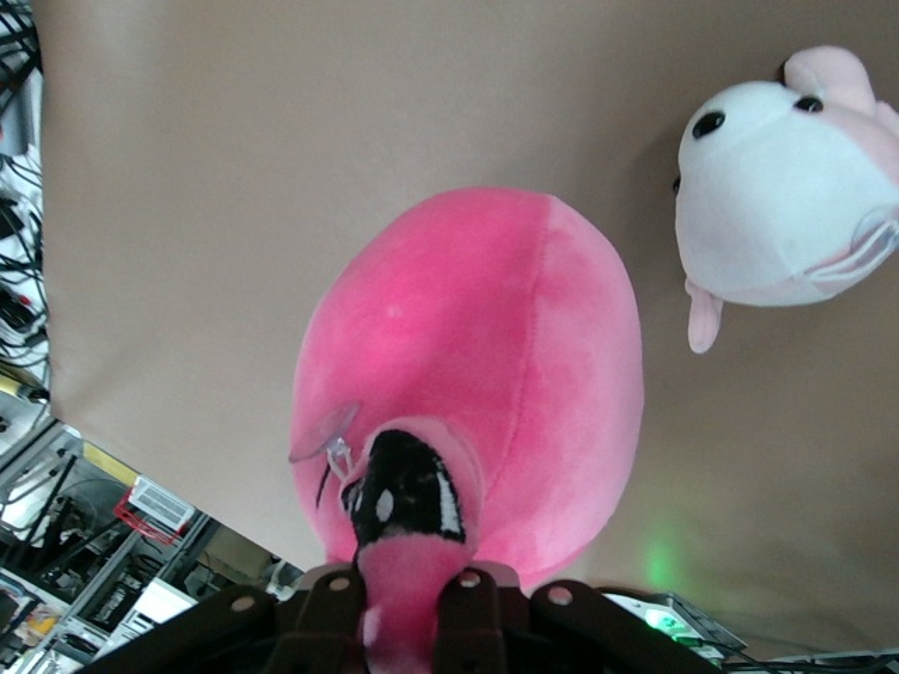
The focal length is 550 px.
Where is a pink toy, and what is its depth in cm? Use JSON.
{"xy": [469, 399], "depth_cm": 14.7}
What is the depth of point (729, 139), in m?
0.24
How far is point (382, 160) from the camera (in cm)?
47.2
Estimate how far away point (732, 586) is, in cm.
70.2
